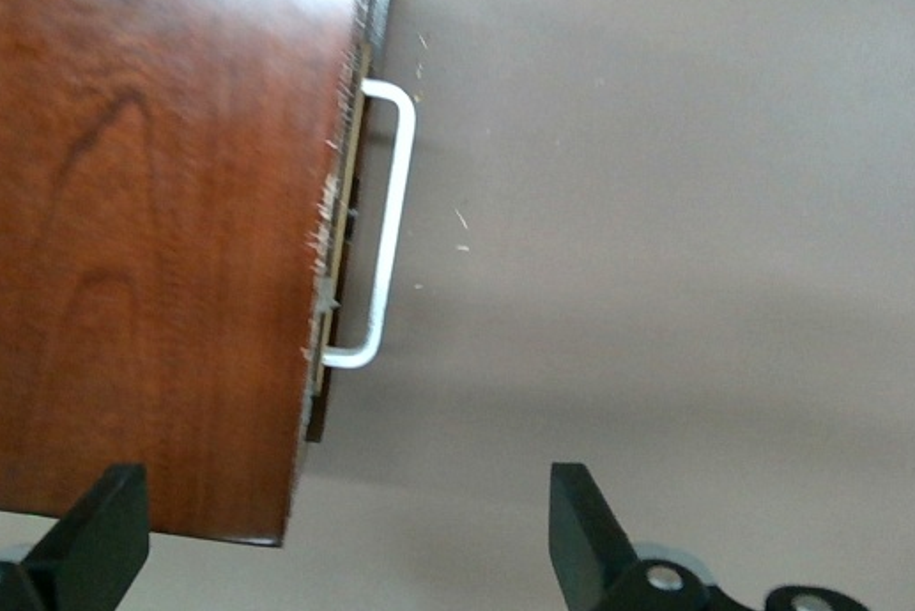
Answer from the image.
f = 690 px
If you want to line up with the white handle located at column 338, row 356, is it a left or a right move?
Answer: Left.
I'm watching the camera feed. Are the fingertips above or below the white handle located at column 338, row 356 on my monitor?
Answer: Below.
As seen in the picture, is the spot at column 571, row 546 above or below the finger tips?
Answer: Below.
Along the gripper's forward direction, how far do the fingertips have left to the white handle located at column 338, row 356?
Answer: 0.243m.
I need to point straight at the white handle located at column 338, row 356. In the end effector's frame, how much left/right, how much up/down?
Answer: Left: 0.022m, down: 0.040m.
